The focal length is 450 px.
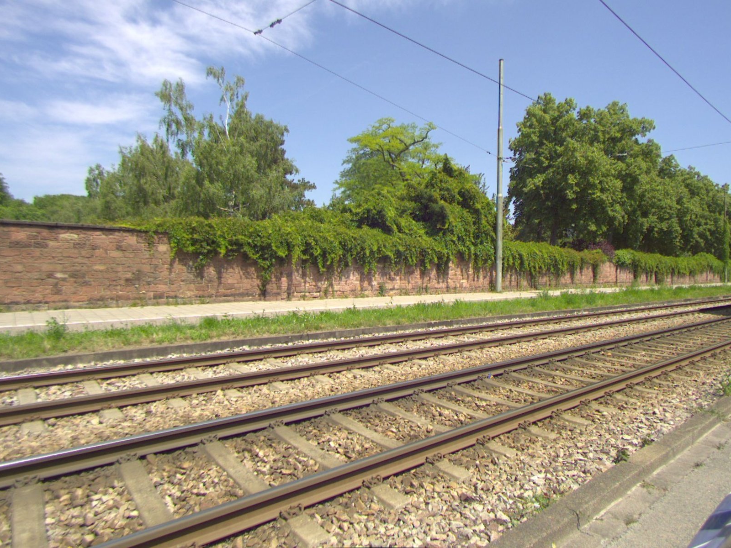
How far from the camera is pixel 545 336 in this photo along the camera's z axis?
1029 cm

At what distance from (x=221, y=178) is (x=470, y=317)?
22.7 metres

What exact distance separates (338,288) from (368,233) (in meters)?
2.49

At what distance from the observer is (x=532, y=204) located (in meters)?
37.1

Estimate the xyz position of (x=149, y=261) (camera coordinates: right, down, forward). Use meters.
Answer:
(-6.03, -0.33, 12.86)

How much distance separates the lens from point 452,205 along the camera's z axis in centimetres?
2139

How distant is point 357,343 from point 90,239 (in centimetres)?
795

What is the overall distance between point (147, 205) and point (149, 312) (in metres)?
32.2

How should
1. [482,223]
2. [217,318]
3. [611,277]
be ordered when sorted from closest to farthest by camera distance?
[217,318], [482,223], [611,277]

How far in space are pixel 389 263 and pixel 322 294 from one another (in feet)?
11.3

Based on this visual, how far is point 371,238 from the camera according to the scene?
692 inches

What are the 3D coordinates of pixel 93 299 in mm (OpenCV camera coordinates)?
(-7078, 647, 12073)

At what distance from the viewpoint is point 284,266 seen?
15.3 metres

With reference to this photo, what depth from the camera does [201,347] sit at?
7876 mm

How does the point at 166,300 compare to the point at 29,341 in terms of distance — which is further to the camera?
the point at 166,300

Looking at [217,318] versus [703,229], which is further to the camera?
[703,229]

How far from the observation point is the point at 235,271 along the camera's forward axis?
14382mm

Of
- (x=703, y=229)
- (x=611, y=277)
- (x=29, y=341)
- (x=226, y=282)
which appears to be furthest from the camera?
(x=703, y=229)

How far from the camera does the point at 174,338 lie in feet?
25.7

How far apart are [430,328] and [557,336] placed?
294cm

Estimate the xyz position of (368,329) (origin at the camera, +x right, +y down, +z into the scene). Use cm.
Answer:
(8, 118, 1011)

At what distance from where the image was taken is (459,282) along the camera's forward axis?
21.8 m
